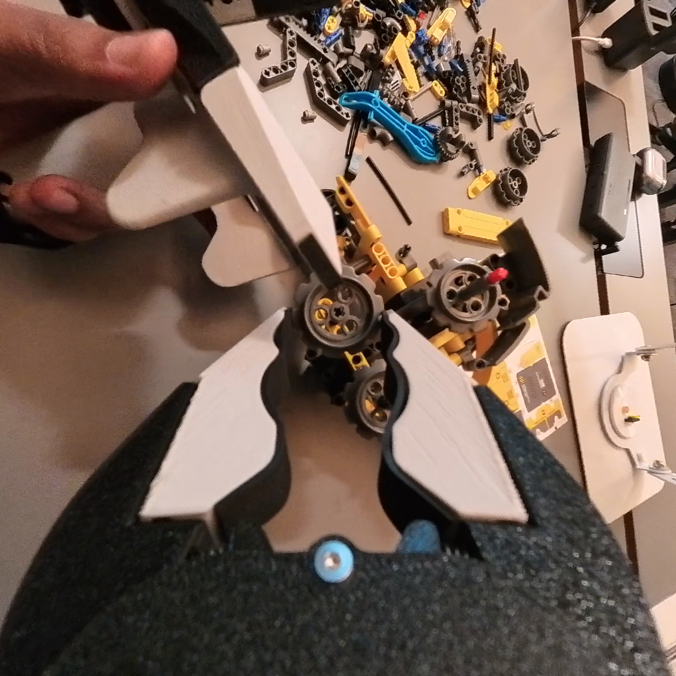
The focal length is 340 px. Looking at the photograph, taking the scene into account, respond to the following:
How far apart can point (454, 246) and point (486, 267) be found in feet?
0.505

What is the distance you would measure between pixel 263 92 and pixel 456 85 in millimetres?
195

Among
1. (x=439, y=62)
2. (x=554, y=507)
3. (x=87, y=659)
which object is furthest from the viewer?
(x=439, y=62)

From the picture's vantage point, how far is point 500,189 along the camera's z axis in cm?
34.0

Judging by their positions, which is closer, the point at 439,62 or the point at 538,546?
the point at 538,546

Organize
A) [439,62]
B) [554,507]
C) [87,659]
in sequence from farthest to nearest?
[439,62], [554,507], [87,659]

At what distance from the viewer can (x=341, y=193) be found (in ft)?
0.648

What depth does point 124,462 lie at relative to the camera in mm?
71

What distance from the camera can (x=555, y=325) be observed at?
0.368 meters

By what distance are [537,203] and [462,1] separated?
0.218 meters

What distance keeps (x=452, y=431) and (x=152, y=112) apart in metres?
0.135

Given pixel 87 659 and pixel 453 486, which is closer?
pixel 87 659

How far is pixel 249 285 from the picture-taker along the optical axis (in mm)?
231

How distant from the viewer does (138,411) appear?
19.5 centimetres

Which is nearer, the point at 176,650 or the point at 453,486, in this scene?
the point at 176,650

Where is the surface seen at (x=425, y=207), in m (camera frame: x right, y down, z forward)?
(0.079, -0.117, 0.306)

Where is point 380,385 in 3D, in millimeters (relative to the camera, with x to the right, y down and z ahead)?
(21, 23, 160)

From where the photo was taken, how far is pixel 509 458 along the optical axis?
72 millimetres

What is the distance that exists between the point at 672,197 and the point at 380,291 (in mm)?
2128

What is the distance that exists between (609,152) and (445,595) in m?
0.548

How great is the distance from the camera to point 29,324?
179 millimetres

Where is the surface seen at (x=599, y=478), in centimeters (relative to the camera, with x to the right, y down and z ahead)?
(28.8, 15.5, 36.5)

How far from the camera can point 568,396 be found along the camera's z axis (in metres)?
0.365
